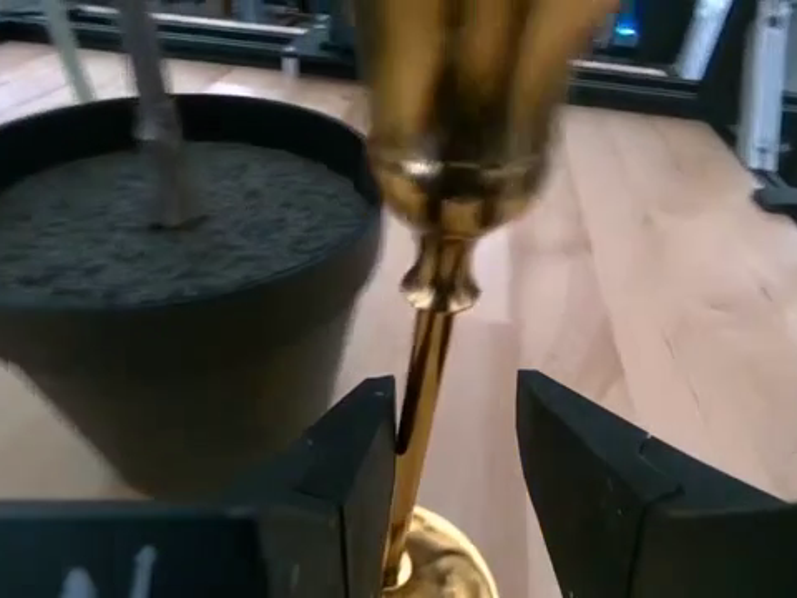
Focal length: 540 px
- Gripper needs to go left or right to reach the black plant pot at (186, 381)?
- I'd say left.
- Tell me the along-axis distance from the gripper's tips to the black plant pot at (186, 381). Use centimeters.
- 1.0 cm.
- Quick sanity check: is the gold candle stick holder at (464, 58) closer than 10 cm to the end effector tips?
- yes
